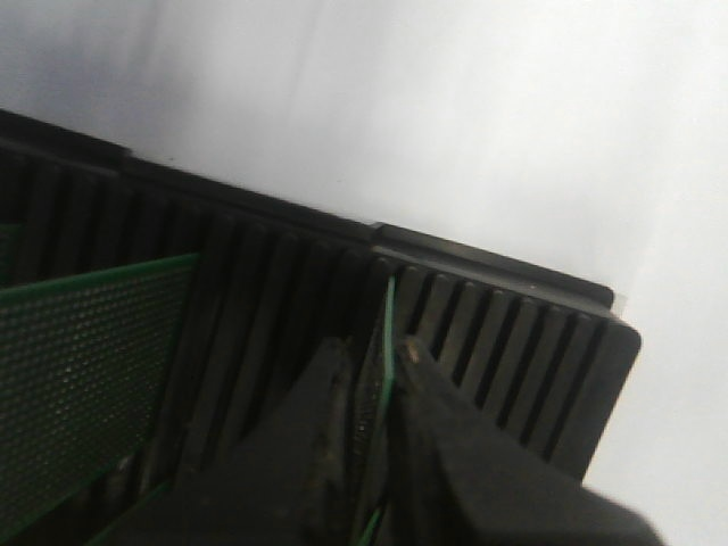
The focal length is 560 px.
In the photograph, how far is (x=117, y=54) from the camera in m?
0.183

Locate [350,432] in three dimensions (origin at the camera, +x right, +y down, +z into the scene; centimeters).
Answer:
(-0.2, 3.2, 9.6)

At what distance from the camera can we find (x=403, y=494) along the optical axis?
0.089m

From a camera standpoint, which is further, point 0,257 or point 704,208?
point 704,208

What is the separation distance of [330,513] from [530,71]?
176 mm

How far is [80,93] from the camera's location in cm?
18.3

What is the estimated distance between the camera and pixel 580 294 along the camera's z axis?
0.678 ft

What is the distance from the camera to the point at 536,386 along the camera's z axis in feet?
0.574

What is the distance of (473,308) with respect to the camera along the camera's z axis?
0.169 meters

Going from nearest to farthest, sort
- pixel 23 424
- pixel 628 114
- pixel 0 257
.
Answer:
pixel 23 424, pixel 0 257, pixel 628 114

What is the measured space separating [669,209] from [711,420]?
0.087 m

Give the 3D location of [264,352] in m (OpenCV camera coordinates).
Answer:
(-0.030, 0.031, 0.165)

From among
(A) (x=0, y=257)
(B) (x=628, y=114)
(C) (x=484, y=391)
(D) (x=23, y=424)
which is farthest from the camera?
(B) (x=628, y=114)

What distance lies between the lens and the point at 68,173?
0.500 feet

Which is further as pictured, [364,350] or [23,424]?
[364,350]

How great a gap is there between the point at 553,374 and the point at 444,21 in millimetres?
124

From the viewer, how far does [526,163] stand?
0.203 m

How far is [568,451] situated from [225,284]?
0.396 feet

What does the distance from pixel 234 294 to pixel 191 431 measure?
44 millimetres

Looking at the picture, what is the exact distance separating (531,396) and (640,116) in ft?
0.362

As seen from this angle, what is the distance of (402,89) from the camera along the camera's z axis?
0.639 feet

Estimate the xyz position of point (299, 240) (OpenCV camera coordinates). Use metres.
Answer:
(-0.019, -0.002, 0.161)

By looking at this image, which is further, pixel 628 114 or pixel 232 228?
pixel 628 114
